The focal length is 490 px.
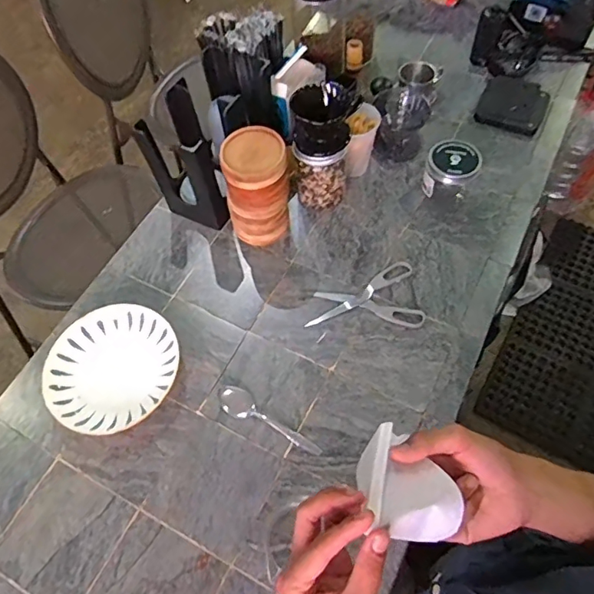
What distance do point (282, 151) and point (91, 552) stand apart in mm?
619

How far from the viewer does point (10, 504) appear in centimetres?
70.5

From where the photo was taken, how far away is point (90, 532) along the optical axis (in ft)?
2.204

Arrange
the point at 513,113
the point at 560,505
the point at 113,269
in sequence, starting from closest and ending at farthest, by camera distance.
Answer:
1. the point at 560,505
2. the point at 113,269
3. the point at 513,113

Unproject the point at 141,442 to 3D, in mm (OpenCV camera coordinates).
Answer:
(-230, 215, 730)

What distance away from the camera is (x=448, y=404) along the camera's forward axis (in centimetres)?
72.1

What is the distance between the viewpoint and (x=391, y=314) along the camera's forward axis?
797 mm

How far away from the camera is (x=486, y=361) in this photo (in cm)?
178.4

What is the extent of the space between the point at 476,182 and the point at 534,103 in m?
0.246

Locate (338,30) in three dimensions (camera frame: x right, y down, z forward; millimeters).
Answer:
(87, -556, 1029)

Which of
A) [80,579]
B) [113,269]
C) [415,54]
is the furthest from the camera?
[415,54]

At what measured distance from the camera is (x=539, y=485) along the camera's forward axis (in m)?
0.427

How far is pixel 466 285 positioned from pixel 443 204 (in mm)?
164

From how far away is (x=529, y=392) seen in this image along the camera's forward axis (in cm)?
174.9

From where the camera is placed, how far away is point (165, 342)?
779 millimetres

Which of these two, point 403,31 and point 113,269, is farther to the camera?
point 403,31

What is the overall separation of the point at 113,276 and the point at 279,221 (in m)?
0.313

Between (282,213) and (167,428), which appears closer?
(167,428)

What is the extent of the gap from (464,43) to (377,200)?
51.9 cm

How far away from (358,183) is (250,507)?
59.9cm

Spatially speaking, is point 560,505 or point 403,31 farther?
point 403,31

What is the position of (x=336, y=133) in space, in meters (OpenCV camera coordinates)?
(0.065, -0.269, 0.809)

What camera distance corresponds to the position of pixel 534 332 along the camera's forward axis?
1860 millimetres
